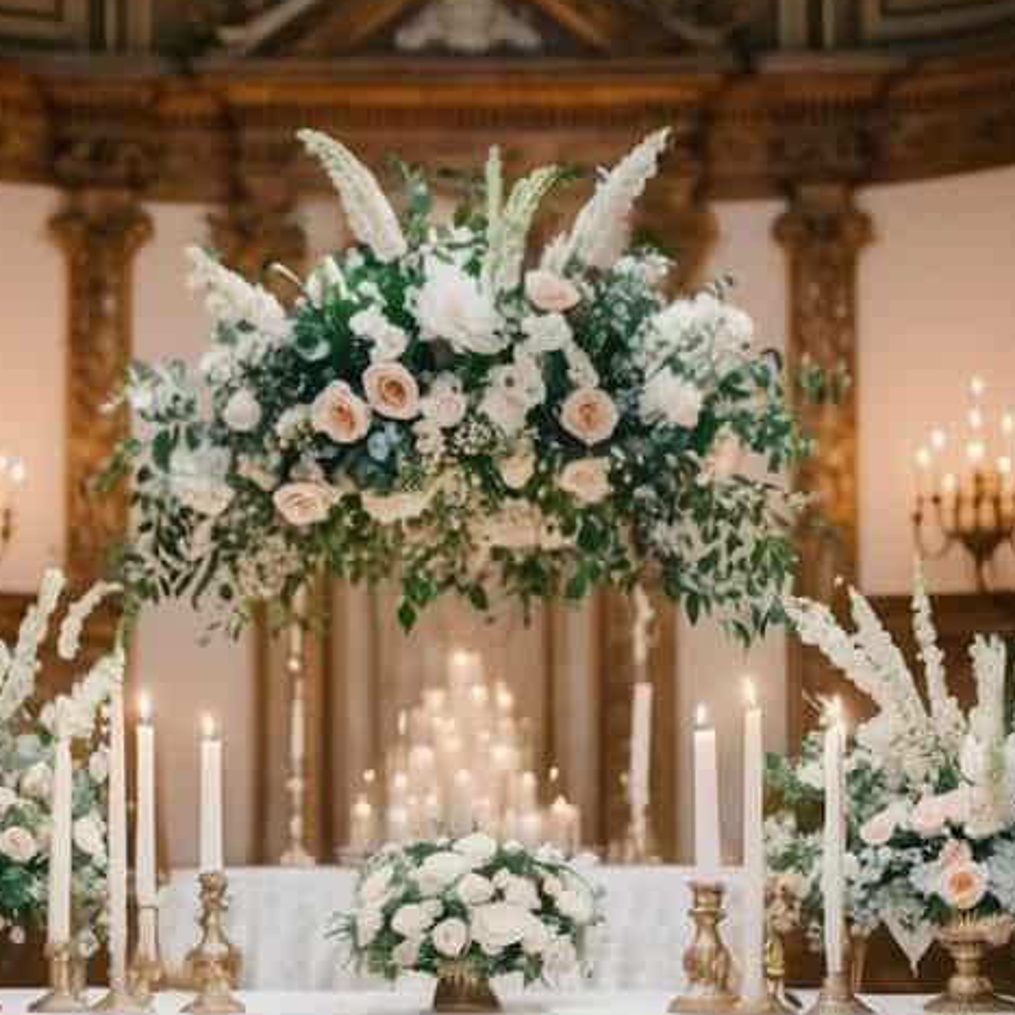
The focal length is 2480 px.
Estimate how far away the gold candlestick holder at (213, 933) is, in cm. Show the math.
Opposite edges: (215, 870), (215, 1014)
Real span ≈ 33.8 cm
Apparent span = 1014 − 870 = 144 px
Depth = focal length × real span ÷ apparent span = 2480 × 33.8 ÷ 144 = 582.1 cm
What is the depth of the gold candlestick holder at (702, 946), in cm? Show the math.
Opposite edges: (718, 879), (698, 1014)
Real span ≈ 31.4 cm
Apparent span = √((718 − 698)² + (1014 − 879)²) = 136 px
Depth = focal length × real span ÷ apparent span = 2480 × 31.4 ÷ 136 = 572.6 cm
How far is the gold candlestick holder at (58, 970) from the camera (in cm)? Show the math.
Opposite edges: (51, 929), (51, 1012)
Real span ≈ 19.9 cm
Apparent span = 1012 − 929 = 83 px
Depth = focal length × real span ÷ apparent span = 2480 × 19.9 ÷ 83 = 594.6 cm
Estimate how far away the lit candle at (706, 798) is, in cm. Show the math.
Opposite edges: (705, 703), (707, 873)
Real span ≈ 39.0 cm
Apparent span = √((707 − 705)² + (873 − 703)²) = 170 px
Depth = focal length × real span ÷ apparent span = 2480 × 39.0 ÷ 170 = 568.9 cm
